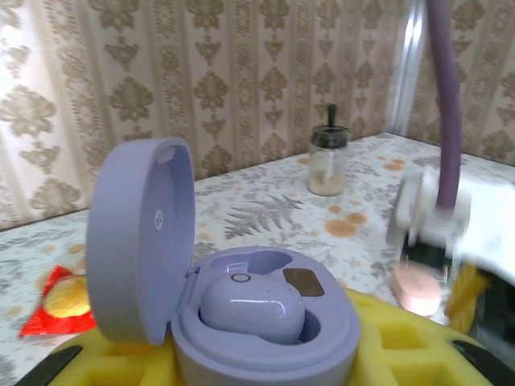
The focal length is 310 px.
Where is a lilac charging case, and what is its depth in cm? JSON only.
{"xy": [137, 273], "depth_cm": 4.7}
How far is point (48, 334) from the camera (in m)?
0.285
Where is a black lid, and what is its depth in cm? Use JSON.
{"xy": [327, 137], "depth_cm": 50.1}
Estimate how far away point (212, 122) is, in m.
0.595
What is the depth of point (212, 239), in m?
0.432
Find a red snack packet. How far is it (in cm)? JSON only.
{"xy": [63, 313], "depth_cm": 28.7}
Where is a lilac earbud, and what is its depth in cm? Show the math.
Location: (261, 305)
Endpoints: (204, 294), (304, 317)
Apparent size = sqrt((304 - 204)^2 + (317 - 294)^2) = 103 px
Real size ≈ 2.0 cm
Depth = focal length * real size / apparent size = 310 * 2.0 / 103 = 6.0 cm
